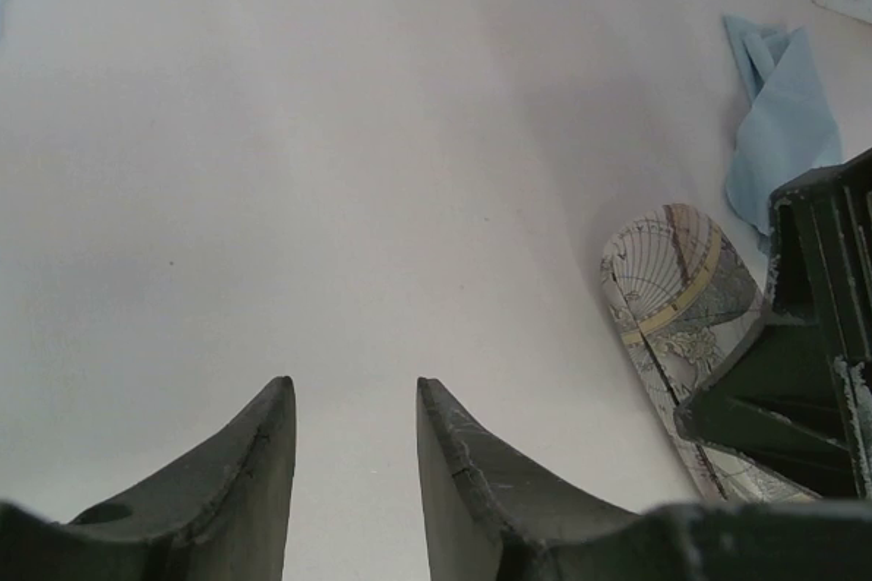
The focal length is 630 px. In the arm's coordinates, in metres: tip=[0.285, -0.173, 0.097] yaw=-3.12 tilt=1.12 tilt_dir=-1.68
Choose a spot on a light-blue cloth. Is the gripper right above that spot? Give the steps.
Light-blue cloth: pixel (786, 132)
Spot straight below the gripper: (293, 418)
Error right in the image ≈ 0.236 m
Error up in the image ≈ 0.140 m
Image right, in the arm's axes = (cos(yaw), sin(yaw)) = (cos(-3.12), sin(-3.12)) = (-1.000, -0.022)
Image up, in the arm's axes = (-sin(yaw), cos(yaw)) = (0.022, -1.000)
Move = error right × image right + error up × image up = 0.236 × (-1.000, -0.022) + 0.140 × (0.022, -1.000) = (-0.233, -0.145) m
New position = tip + move = (0.285, -0.173) + (-0.233, -0.145) = (0.052, -0.318) m
Length of the move = √((-0.233)² + (-0.145)²) = 0.274 m
Lined up (within 0.02 m)? 0.274 ≥ 0.02, so no
